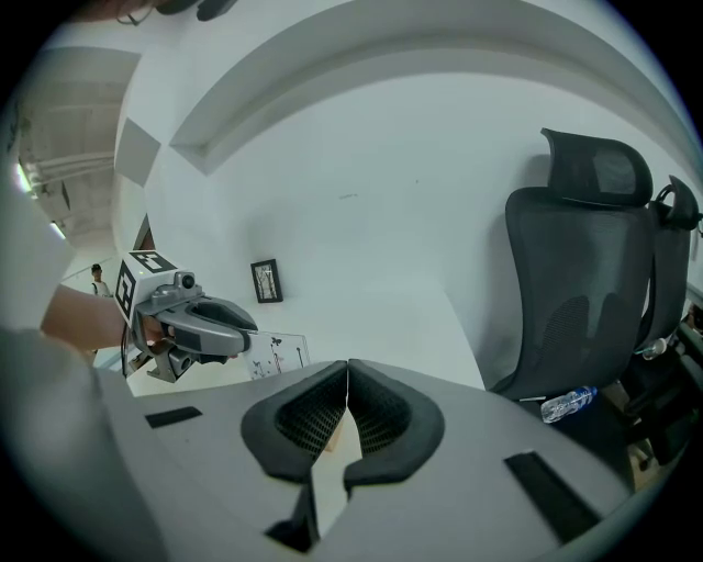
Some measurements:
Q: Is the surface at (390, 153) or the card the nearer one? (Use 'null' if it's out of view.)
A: The card
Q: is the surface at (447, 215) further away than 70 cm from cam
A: No
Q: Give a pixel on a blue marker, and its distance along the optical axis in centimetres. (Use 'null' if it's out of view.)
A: null
